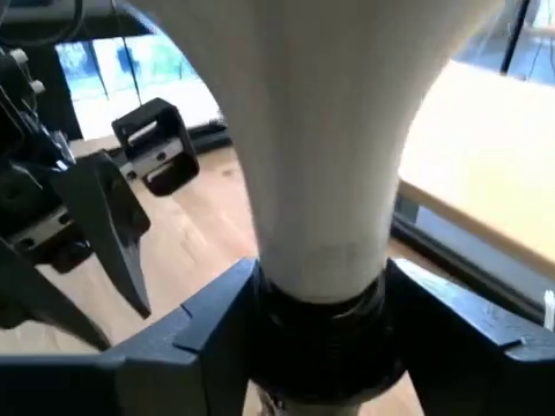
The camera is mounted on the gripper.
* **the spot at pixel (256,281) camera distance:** 3.8 inches
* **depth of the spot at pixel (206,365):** 2.4 inches
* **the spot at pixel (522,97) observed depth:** 35.1 inches
